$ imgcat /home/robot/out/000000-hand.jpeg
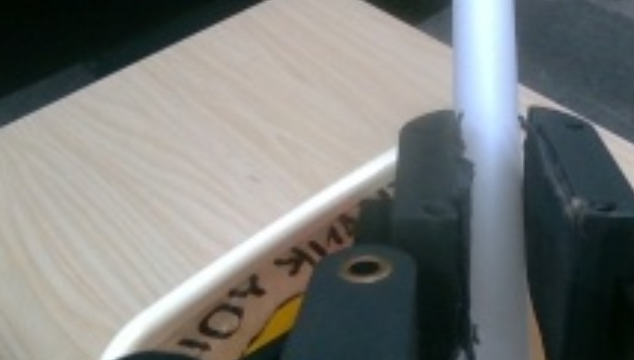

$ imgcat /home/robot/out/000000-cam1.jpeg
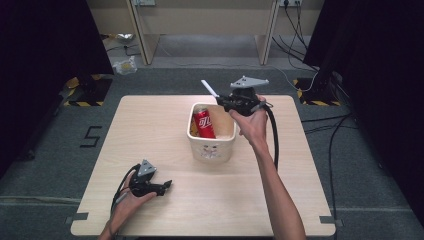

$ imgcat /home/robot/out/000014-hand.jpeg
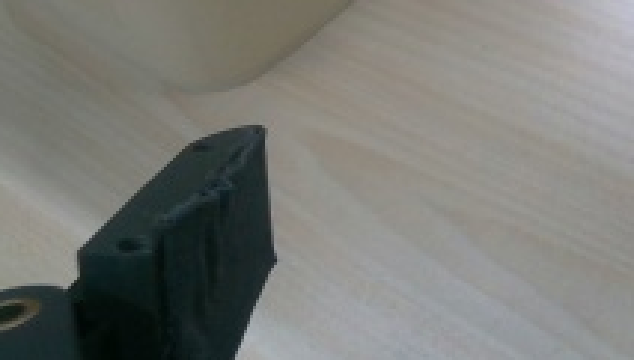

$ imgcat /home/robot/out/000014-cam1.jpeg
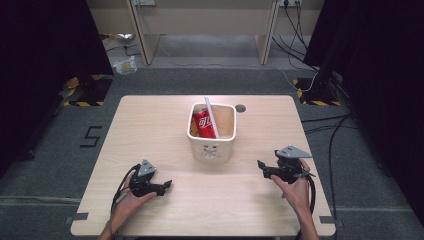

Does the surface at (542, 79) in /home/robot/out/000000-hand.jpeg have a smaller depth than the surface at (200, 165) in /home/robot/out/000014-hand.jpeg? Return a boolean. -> False
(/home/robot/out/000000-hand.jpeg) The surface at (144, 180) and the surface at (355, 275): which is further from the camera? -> surface at (144, 180)
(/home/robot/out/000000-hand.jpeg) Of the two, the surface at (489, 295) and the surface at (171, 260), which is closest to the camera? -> surface at (489, 295)
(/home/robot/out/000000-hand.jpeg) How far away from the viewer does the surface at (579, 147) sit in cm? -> 8.4
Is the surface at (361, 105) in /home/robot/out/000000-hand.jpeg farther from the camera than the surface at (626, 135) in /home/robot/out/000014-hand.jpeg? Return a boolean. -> True
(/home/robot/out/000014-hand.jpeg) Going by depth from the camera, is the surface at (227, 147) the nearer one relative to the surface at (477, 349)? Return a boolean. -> True
